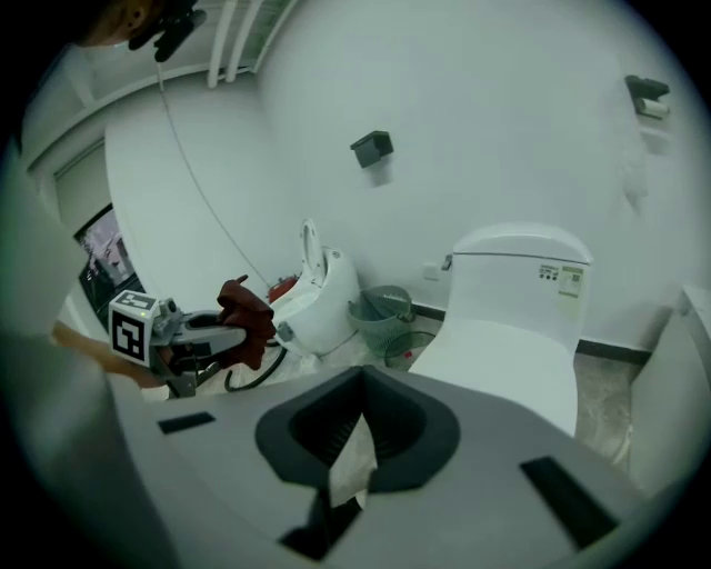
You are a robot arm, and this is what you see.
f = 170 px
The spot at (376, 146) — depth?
63.6cm
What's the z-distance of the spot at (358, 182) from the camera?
91.7cm
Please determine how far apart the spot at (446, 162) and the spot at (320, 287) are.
91.6cm
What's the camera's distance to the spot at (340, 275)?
96.0cm
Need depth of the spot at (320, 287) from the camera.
101.3cm
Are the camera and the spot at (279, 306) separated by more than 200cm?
no
